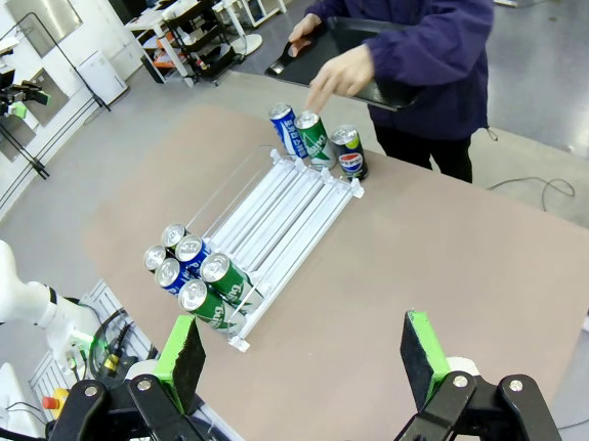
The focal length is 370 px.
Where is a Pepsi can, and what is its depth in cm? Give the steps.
Pixel: (346, 141)
Edges: (338, 157), (361, 149)
Span in the image = sqrt((361 - 338)^2 + (157 - 149)^2) = 24 px
True span ≈ 4.6 cm
Depth = focal length * true span / span in the image = 370 * 4.6 / 24 = 70.9 cm
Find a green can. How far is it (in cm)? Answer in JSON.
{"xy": [320, 148], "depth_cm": 74.5}
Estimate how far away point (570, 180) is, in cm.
150.8
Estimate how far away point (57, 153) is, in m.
3.431
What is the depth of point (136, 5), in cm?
343.1
